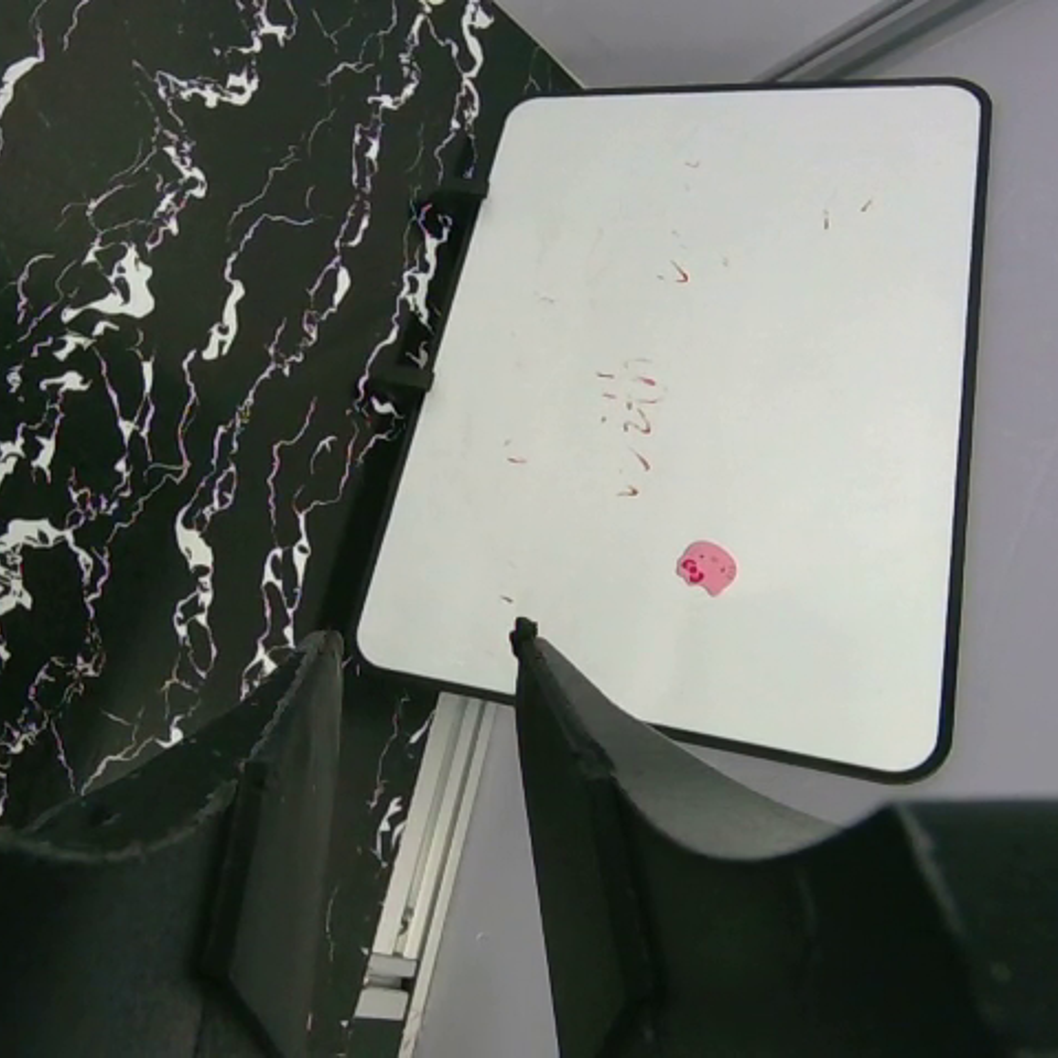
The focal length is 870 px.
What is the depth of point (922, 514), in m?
0.419
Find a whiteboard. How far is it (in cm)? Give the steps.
Pixel: (706, 340)
Edges: (441, 334), (962, 438)
Span in the image = sqrt((962 - 441)**2 + (438 - 334)**2) = 531 px
True span ~ 29.3 cm
Distance from the camera = focal length * true span / span in the image = 870 * 29.3 / 531 = 48.0 cm
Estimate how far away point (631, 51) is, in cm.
65.2
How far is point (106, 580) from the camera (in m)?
0.430
